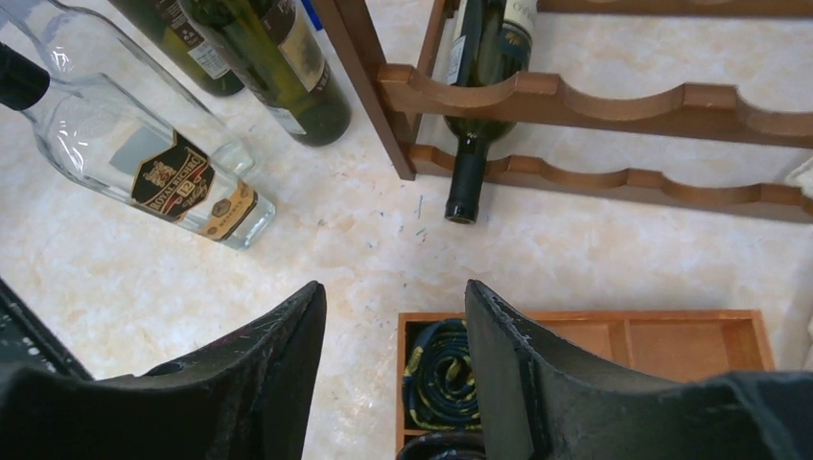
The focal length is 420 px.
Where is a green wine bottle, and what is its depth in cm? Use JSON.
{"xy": [255, 29], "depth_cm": 29.8}
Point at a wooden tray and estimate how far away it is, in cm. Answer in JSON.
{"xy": [679, 345], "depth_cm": 32.8}
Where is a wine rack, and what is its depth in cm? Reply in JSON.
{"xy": [701, 110], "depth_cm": 23.5}
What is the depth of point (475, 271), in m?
0.38
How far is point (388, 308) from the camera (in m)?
0.39
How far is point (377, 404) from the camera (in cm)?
36.3
